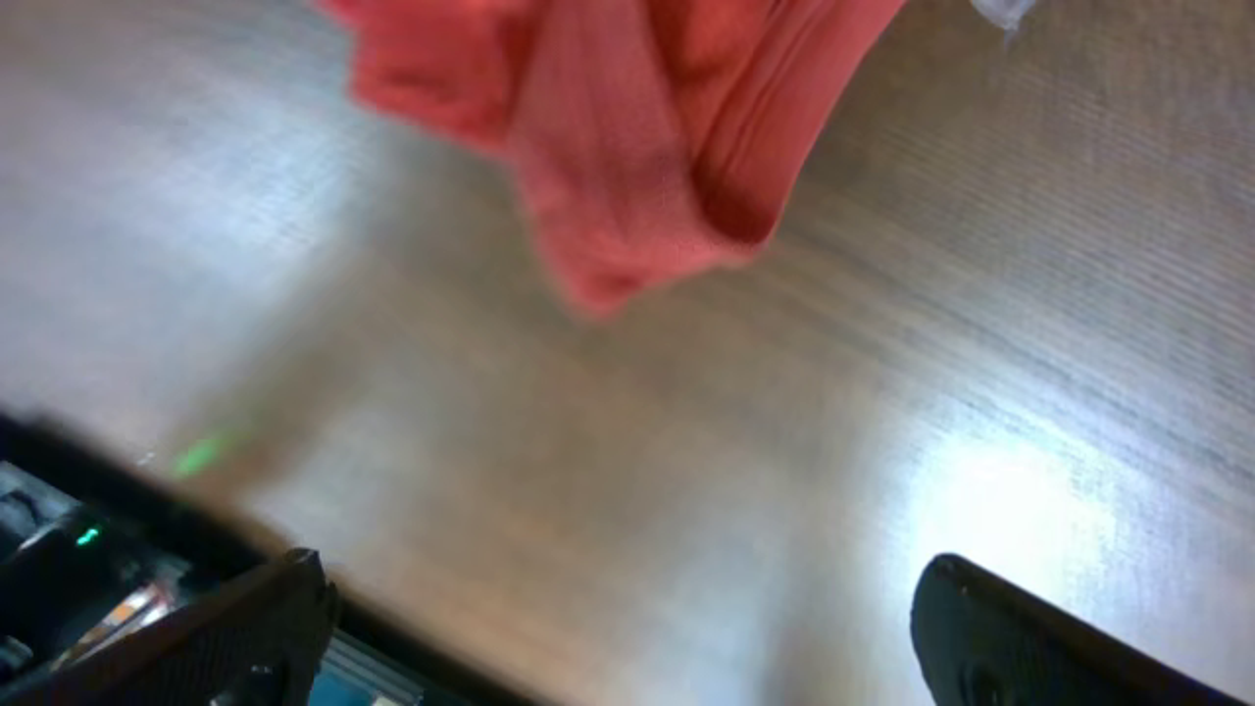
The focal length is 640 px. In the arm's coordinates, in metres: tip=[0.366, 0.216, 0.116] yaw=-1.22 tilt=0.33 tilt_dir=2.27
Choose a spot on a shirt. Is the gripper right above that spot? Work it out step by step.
Shirt: pixel (628, 159)
Spot straight below the gripper: (748, 264)
Offset right in the image ≈ -0.019 m
Offset up in the image ≈ 0.046 m
Image right, in the arm's axes = (cos(yaw), sin(yaw)) = (cos(-1.22), sin(-1.22)) = (0.344, -0.939)
Image up, in the arm's axes = (-sin(yaw), cos(yaw)) = (0.939, 0.344)
Move = offset right × image right + offset up × image up = -0.019 × (0.344, -0.939) + 0.046 × (0.939, 0.344) = (0.037, 0.034) m
Target = tip + move = (0.366, 0.216) + (0.037, 0.034) = (0.403, 0.250) m
Distance to move = √(0.037² + 0.034²) = 0.050 m
Lined up (within 0.02 m)? 0.050 ≥ 0.02, so no
